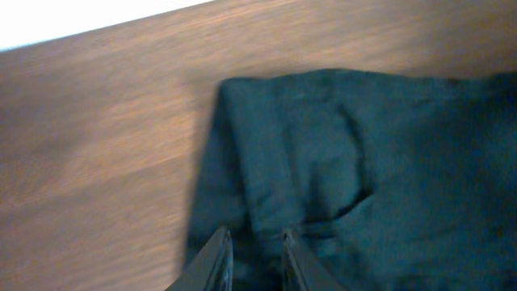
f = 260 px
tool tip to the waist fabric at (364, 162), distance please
approx. 190 millimetres
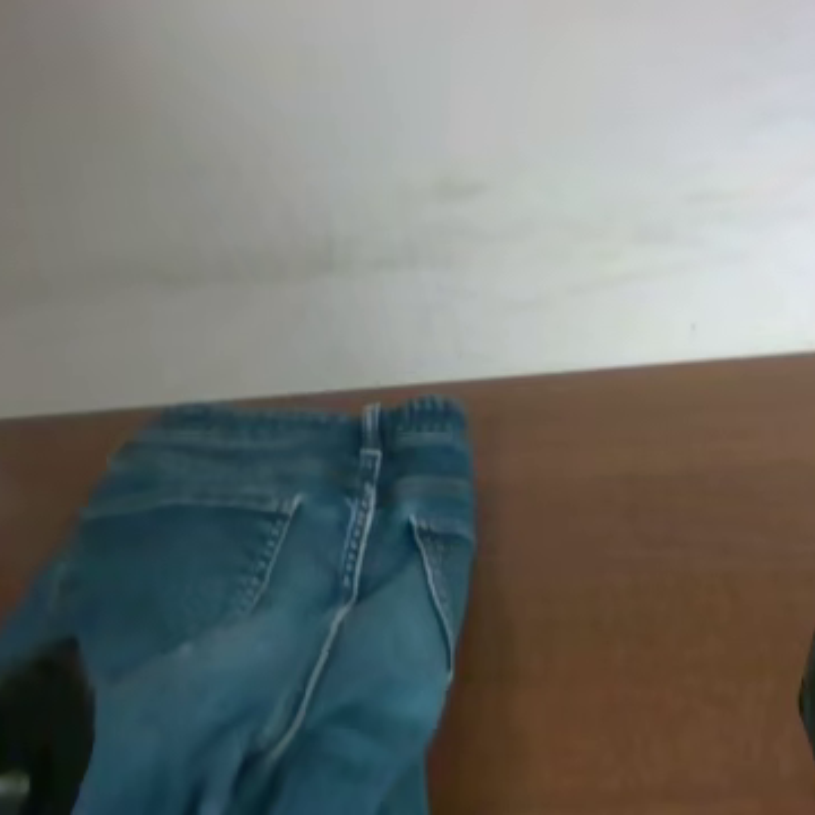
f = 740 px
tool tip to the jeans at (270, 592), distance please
approx. 313 millimetres
